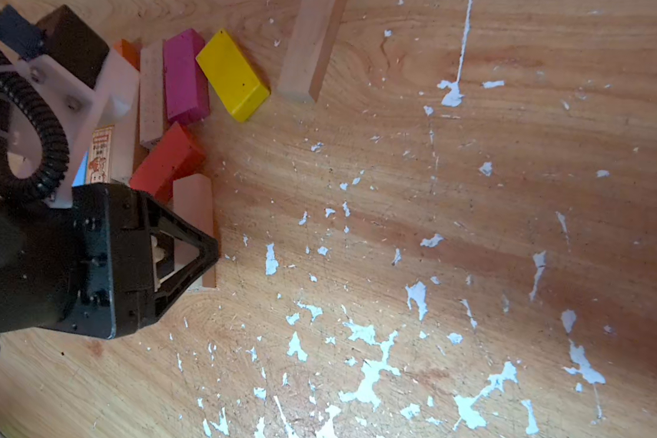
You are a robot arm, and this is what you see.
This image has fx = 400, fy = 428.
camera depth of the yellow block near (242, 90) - 27.0 cm.
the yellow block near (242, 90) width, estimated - 3.0 cm.
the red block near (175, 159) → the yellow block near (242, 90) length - 6.8 cm.
